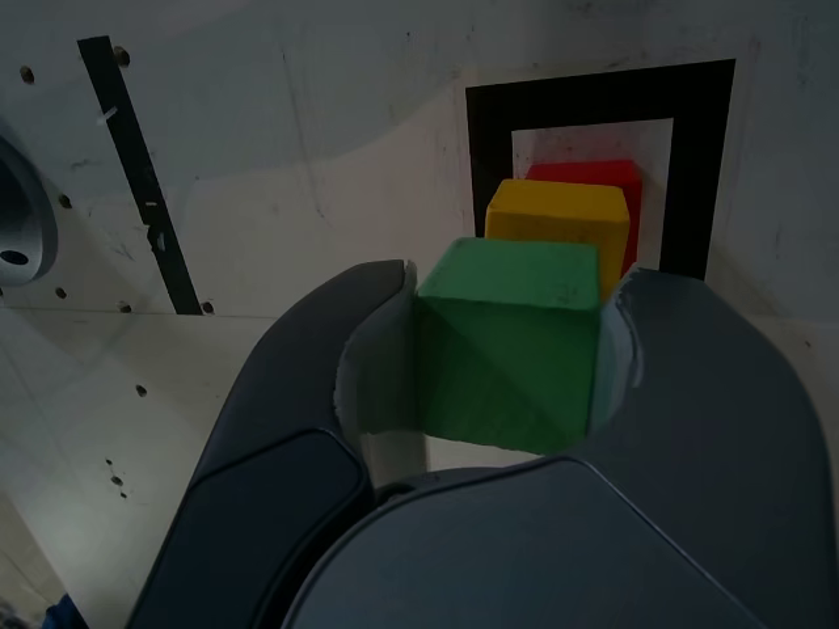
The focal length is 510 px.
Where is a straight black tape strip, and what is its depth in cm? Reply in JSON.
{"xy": [97, 51], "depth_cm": 25.0}
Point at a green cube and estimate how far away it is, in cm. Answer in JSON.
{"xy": [505, 311], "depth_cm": 10.1}
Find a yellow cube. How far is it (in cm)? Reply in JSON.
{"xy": [528, 210], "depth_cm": 14.5}
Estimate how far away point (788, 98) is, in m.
0.180
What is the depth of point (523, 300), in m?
0.101
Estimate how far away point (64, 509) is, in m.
0.470
